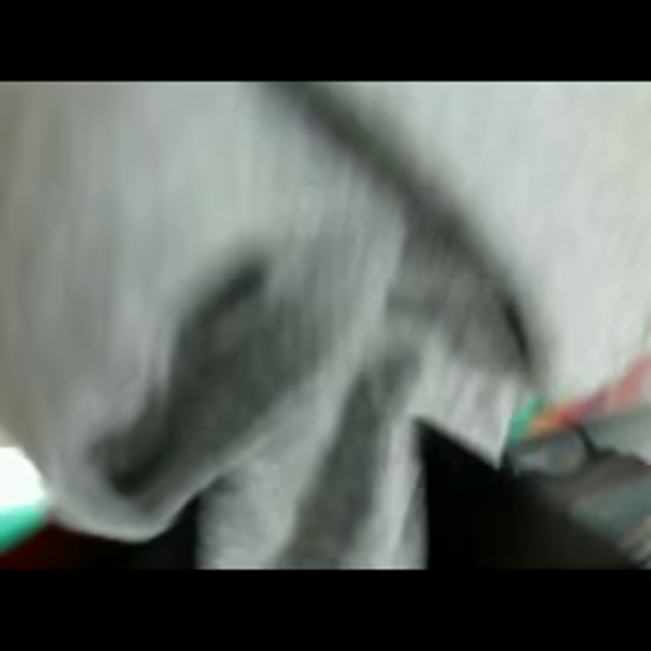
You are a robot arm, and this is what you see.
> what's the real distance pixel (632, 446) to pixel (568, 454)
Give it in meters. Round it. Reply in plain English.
Just about 0.05 meters.
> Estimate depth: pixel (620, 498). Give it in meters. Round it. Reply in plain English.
0.33 meters or so.
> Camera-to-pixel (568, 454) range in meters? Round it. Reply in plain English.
Looks like 0.31 meters.
